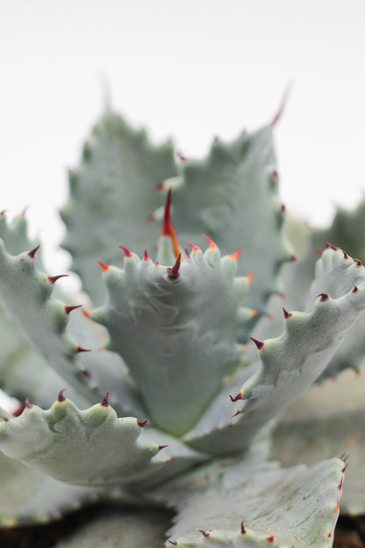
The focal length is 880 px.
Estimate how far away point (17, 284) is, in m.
0.35
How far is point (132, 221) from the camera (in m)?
0.45
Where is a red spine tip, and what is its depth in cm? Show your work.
Position in the image: (167, 216)
Edges: (165, 235), (169, 189)
Span in pixels = √((169 − 165)² + (235 − 189)²) = 46 px
Physical span ≈ 2.0 cm
Depth = focal length × physical span / span in pixels = 880 × 2.0 / 46 = 38.3 cm
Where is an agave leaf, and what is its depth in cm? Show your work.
Position in the image: (237, 207)
Edges: (216, 142), (265, 307)
Span in pixels = √((265 − 216)² + (307 − 142)²) = 172 px
Physical span ≈ 8.1 cm
Depth = focal length × physical span / span in pixels = 880 × 8.1 / 172 = 41.4 cm
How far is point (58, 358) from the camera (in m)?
0.37
